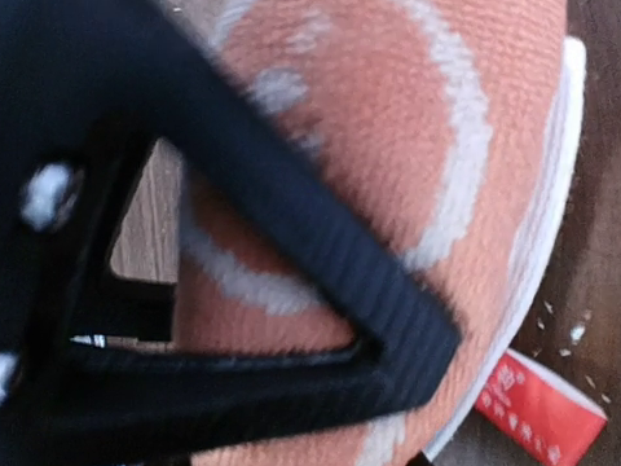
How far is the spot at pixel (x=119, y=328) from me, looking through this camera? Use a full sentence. The spot at pixel (x=119, y=328) sits 8.4 centimetres from the camera.
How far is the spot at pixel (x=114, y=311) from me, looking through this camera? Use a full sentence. The spot at pixel (x=114, y=311) sits 8.2 centimetres from the camera.
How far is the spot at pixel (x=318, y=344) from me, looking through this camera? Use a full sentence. The spot at pixel (x=318, y=344) sits 6.4 centimetres from the camera.
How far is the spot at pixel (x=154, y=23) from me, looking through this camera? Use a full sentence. The spot at pixel (x=154, y=23) sits 4.1 centimetres from the camera.
